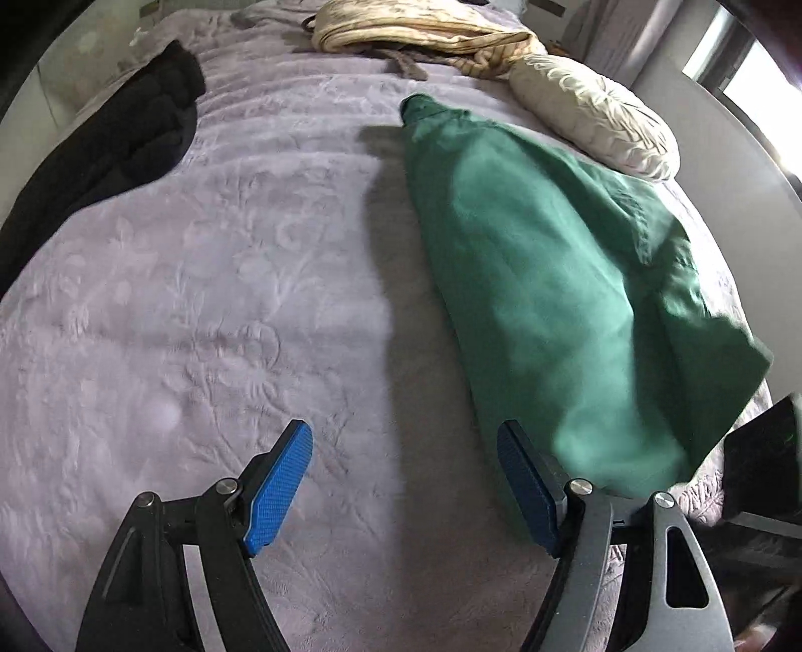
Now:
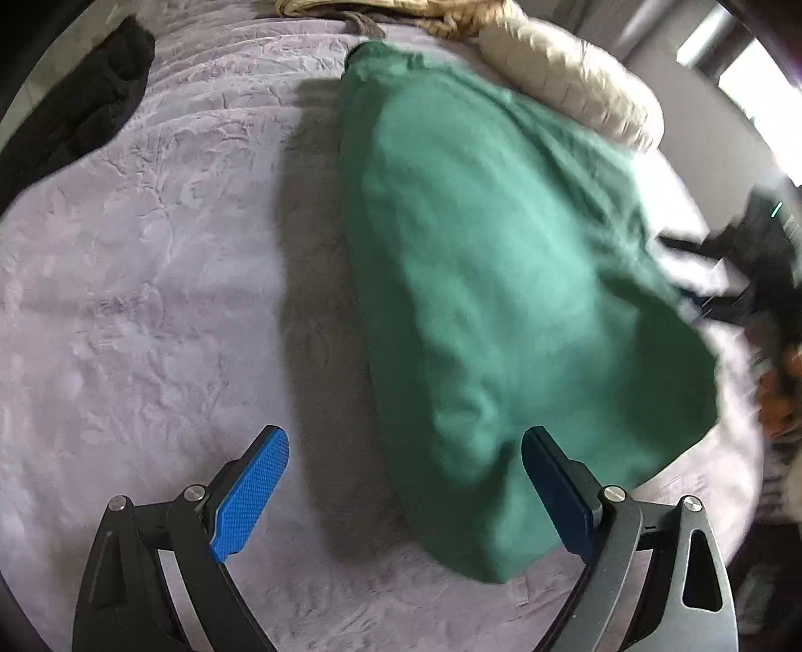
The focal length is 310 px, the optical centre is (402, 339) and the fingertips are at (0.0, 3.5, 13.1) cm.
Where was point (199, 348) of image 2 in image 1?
[321, 383]
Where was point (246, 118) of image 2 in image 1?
[329, 165]
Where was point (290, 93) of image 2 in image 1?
[358, 140]
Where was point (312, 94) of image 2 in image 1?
[381, 143]
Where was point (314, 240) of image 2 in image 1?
[414, 289]
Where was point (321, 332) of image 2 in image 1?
[431, 370]
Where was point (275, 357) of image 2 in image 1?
[395, 391]
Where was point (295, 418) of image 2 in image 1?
[414, 441]
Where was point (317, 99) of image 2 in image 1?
[388, 150]
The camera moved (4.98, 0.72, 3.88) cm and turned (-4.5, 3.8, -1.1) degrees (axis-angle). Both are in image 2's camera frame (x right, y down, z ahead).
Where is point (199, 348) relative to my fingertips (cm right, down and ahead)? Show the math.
In image 1: (321, 383)
Lens distortion: too large to triangulate
Depth by eye ≈ 14.9 cm
Right of the camera ≈ -11.6 cm
Down from the camera ≈ 0.5 cm
Offset = (right, down, depth) - fingertips = (-11.6, 0.5, 14.9) - (0.0, 3.5, 13.1) = (-11.6, -3.0, 1.8) cm
Between the fingers? no
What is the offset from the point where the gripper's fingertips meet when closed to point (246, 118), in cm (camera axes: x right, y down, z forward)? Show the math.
In image 1: (329, 165)
Lens distortion: too large to triangulate
Depth by eye ≈ 17.9 cm
Right of the camera ≈ -12.6 cm
Down from the camera ≈ -17.9 cm
Offset = (right, down, depth) - fingertips = (-12.6, -17.9, 17.9) - (0.0, 3.5, 13.1) = (-12.6, -21.4, 4.8) cm
Between the fingers? no
